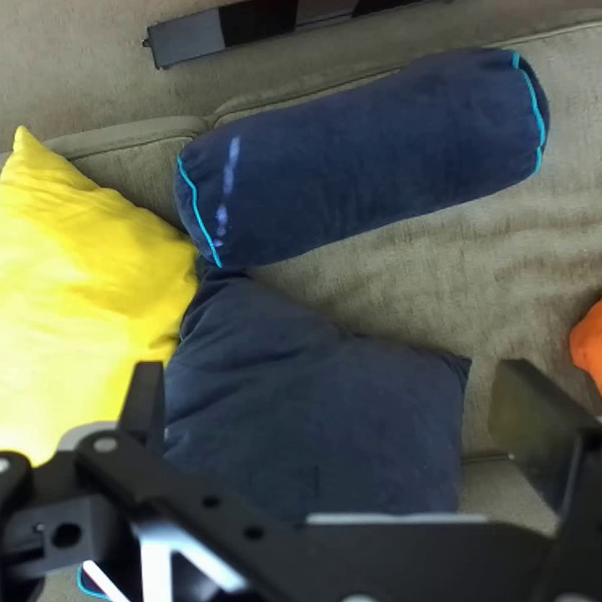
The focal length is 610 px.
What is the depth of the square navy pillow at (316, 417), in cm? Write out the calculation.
True size ≈ 35.9 cm
Opposite edges: (171, 361), (458, 472)
Size in the image = √((458 − 171)² + (472 − 361)²) = 308 px
Depth = focal length × true size / size in the image = 610 × 35.9 / 308 = 71.1 cm
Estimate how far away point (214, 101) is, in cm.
121.1
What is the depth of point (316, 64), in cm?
115.5
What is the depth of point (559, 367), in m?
0.85
